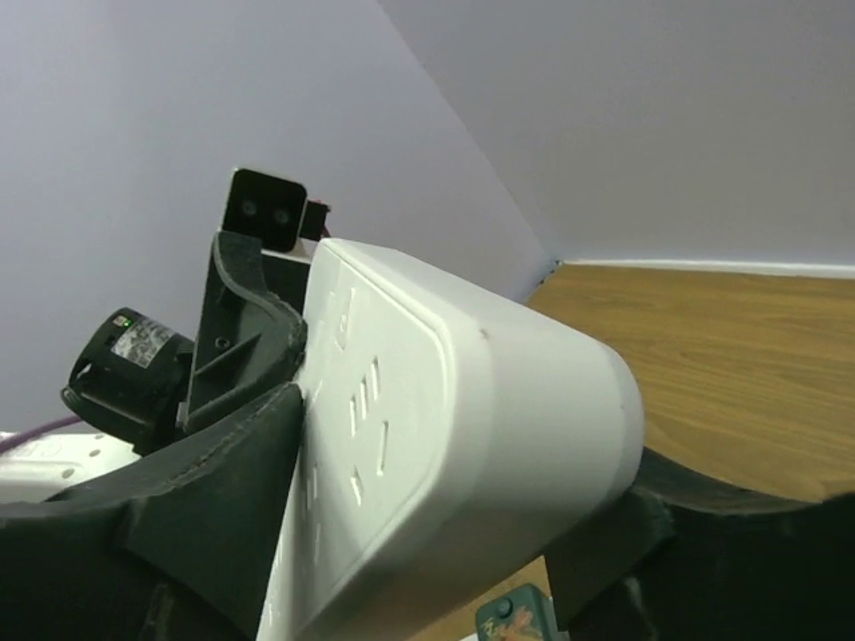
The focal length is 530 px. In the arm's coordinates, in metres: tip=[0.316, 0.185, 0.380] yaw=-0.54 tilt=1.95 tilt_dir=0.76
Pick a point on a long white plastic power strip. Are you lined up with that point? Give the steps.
Long white plastic power strip: pixel (473, 426)
Going straight down, the gripper lands at: (411, 392)
Gap right in the picture ≈ 0.030 m
Gap up in the picture ≈ -0.074 m
Picture right, in the arm's axes = (cos(yaw), sin(yaw)) = (cos(-0.54), sin(-0.54)) = (0.858, -0.514)
Picture up, in the arm's axes = (-sin(yaw), cos(yaw)) = (0.514, 0.858)
Move = gap right · picture right + gap up · picture up = 0.030 · (0.858, -0.514) + (-0.074) · (0.514, 0.858) = (-0.012, -0.079) m
Target = tip + move = (0.316, 0.185) + (-0.012, -0.079) = (0.304, 0.106) m
Length of the move = √((-0.012)² + (-0.079)²) = 0.080 m
Lined up (within 0.02 m)? 0.080 ≥ 0.02, so no
